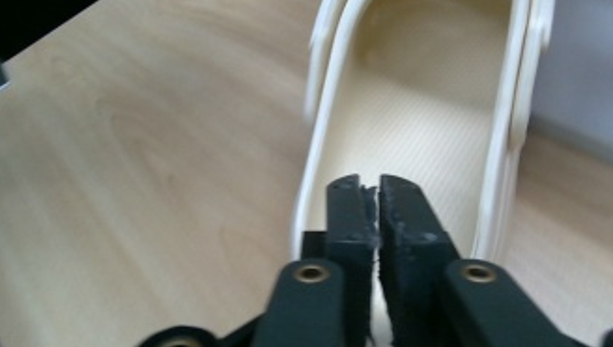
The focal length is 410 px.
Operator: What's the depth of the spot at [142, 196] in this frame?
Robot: 0.260 m.
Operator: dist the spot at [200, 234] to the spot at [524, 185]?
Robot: 0.174 m.
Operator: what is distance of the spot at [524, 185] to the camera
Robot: 0.194 m.
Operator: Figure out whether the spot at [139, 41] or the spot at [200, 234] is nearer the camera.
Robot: The spot at [200, 234].
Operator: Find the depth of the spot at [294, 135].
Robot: 0.255 m.
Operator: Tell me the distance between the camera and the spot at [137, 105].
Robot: 0.315 m.
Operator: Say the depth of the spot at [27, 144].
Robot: 0.324 m.
